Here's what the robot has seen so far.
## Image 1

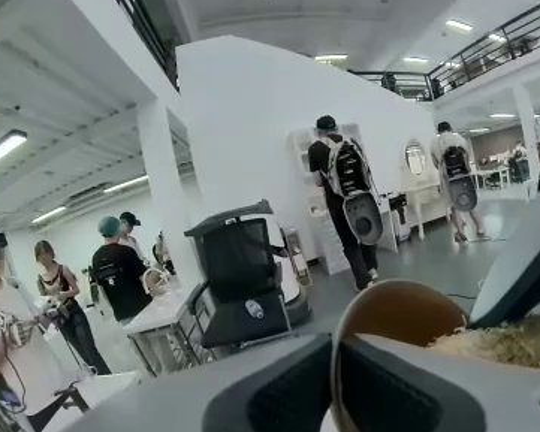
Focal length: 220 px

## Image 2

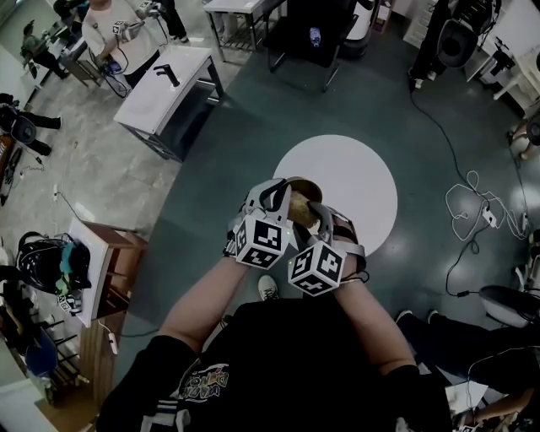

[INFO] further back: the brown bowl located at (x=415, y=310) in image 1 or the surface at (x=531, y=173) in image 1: The surface at (x=531, y=173) in image 1
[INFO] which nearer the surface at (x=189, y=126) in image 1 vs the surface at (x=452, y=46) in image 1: The surface at (x=189, y=126) in image 1
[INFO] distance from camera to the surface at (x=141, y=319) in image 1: 1.7 m
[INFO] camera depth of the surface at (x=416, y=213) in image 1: 2.9 m
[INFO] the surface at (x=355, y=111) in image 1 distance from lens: 3.1 m
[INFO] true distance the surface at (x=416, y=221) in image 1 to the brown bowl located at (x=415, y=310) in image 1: 3.5 m
